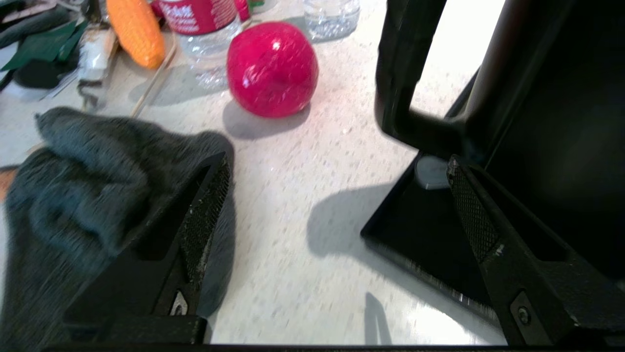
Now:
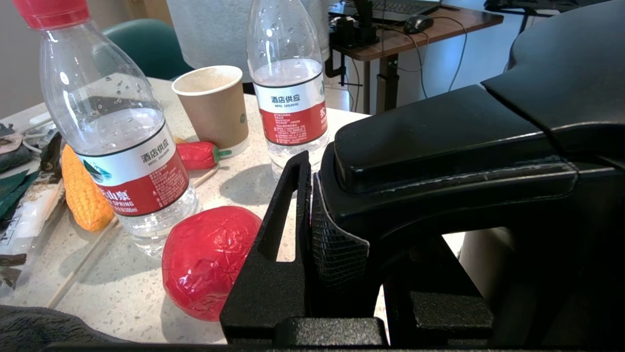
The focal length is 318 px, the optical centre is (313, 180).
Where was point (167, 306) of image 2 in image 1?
[226, 116]
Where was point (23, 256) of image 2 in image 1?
[100, 82]
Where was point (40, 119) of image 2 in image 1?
out of view
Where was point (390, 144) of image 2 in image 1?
out of view
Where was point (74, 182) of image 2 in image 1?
[127, 23]
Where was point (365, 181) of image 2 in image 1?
moved
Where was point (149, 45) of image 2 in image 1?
out of view
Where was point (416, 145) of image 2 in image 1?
out of view
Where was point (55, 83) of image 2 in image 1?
out of view
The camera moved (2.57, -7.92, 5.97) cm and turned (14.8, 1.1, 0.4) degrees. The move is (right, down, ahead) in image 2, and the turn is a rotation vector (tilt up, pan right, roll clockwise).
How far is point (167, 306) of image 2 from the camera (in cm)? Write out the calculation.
Same point in image 1: (226, 116)
Lens distortion: small
Corrected for the turn = (226, 116) rotated by (-14.8, -1.1, -0.4) degrees = (221, 200)
Disparity in y = 200 - 306 = -106 px
Pixels from centre = 200 - 180 = 20 px
Depth = (focal length * move down - pixels from centre * move ahead) / disparity = (318 * (-7.92) - 20 * 5.97) / (-106) = (-2518.56 - 119.4) / (-106) = -2637.96 / (-106) = 24.9 cm
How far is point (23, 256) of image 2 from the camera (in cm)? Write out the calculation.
Same point in image 1: (100, 82)
Lens distortion: small
Corrected for the turn = (100, 82) rotated by (-14.8, -1.1, -0.4) degrees = (100, 168)
Disparity in y = 168 - 256 = -88 px
Pixels from centre = 168 - 180 = -12 px
Depth = (focal length * move down - pixels from centre * move ahead) / disparity = (318 * (-7.92) - (-12) * 5.97) / (-88) = (-2518.56 - (-71.64)) / (-88) = -2446.92 / (-88) = 27.8 cm
